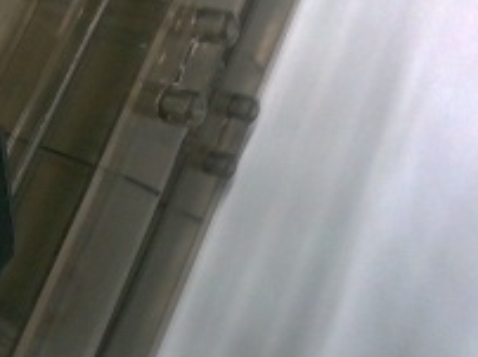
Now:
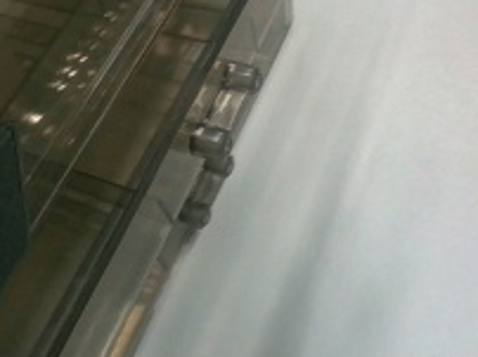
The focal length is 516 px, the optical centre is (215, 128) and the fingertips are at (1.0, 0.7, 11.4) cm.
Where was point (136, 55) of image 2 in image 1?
[91, 21]
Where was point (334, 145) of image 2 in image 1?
[378, 68]
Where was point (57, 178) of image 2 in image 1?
[37, 154]
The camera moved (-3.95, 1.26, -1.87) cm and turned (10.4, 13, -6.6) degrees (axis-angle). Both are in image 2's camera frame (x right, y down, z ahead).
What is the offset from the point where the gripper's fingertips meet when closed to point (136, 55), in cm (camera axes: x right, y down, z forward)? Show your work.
In image 1: (91, 21)
Lens distortion: small
With the camera's turn undone = (91, 21) rotated by (-10.4, -13, 6.6) degrees = (-29, 90)
Disparity in x = -29 − 136 = -165 px
Pixels from centre = -29 − 215 = -244 px
Depth = (focal length × move right − pixels from centre × move ahead) ÷ disparity = (516 × (-3.95) − (-244) × (-1.87)) ÷ (-165) = (-2038.2 − 456.28) ÷ (-165) = -2494.48 ÷ (-165) = 15.1 cm
Right of the camera = (x − centre x) × depth ÷ focal length = (136 − 215) × 15.1 ÷ 516 = -2.3 cm
Down from the camera = (y − centre y) × depth ÷ focal length = (55 − 128) × 15.1 ÷ 516 = -2.1 cm
Offset = (right, down, depth) − fingertips = (-2.3, -2.1, 15.1) − (1.0, 0.7, 11.4) = (-3.3, -2.8, 3.7) cm
Is that point where the fingertips would close? no
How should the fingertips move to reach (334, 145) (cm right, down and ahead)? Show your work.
In image 1: (378, 68)
Lens distortion: small
With the camera's turn undone = (378, 68) rotated by (-10.4, -13, 6.6) degrees = (256, 174)
Disparity in x = 256 − 334 = -78 px
Pixels from centre = 256 − 215 = 41 px
Depth = (focal length × move right − pixels from centre × move ahead) ÷ disparity = (516 × (-3.95) − 41 × (-1.87)) ÷ (-78) = (-2038.2 − (-76.67)) ÷ (-78) = -1961.53 ÷ (-78) = 25.1 cm
Right of the camera = (x − centre x) × depth ÷ focal length = (334 − 215) × 25.1 ÷ 516 = 5.8 cm
Down from the camera = (y − centre y) × depth ÷ focal length = (145 − 128) × 25.1 ÷ 516 = 0.8 cm
Offset = (right, down, depth) − fingertips = (5.8, 0.8, 25.1) − (1.0, 0.7, 11.4) = (4.8, 0.1, 13.7) cm
Is that point where the fingertips would close? no
